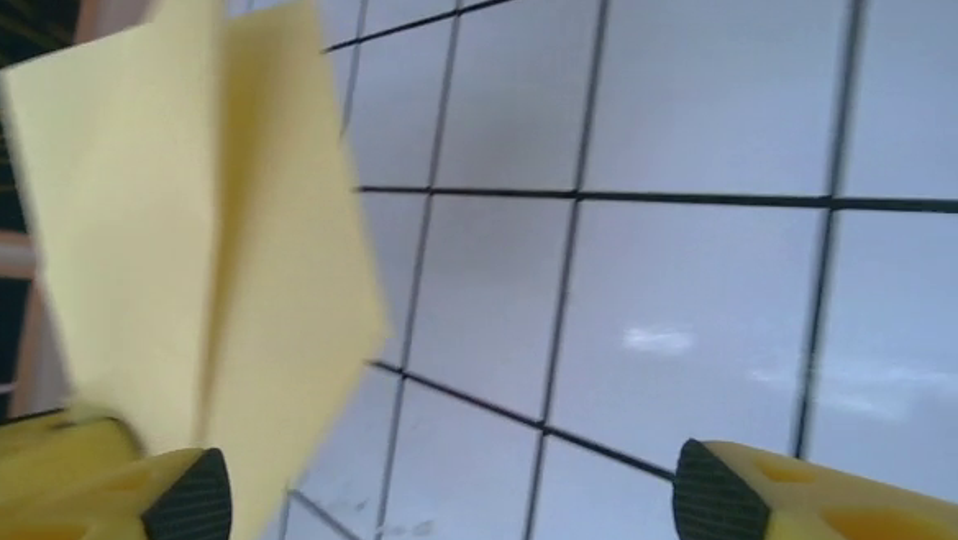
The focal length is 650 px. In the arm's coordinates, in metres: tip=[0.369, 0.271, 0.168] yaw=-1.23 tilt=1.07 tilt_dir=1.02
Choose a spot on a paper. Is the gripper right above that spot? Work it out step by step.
Paper: pixel (191, 219)
Going straight down, the gripper lands at: (844, 448)
Offset right in the image ≈ -0.089 m
Offset up in the image ≈ 0.060 m
Image right, in the arm's axes = (cos(yaw), sin(yaw)) = (cos(-1.23), sin(-1.23)) = (0.334, -0.942)
Image up, in the arm's axes = (-sin(yaw), cos(yaw)) = (0.942, 0.334)
Move = offset right · image right + offset up · image up = -0.089 · (0.334, -0.942) + 0.060 · (0.942, 0.334) = (0.027, 0.104) m
Goal = tip + move = (0.369, 0.271) + (0.027, 0.104) = (0.396, 0.375) m
Distance to move = √(0.027² + 0.104²) = 0.107 m
Lined up (within 0.02 m)? 0.107 ≥ 0.02, so no
